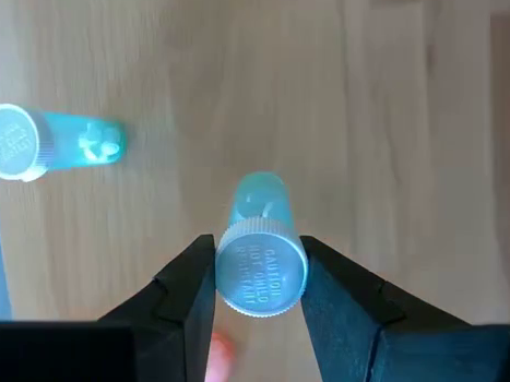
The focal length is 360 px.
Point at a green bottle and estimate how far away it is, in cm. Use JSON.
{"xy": [16, 142], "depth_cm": 12.2}
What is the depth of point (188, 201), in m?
0.172
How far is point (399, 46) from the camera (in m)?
0.141
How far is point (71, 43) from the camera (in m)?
0.176
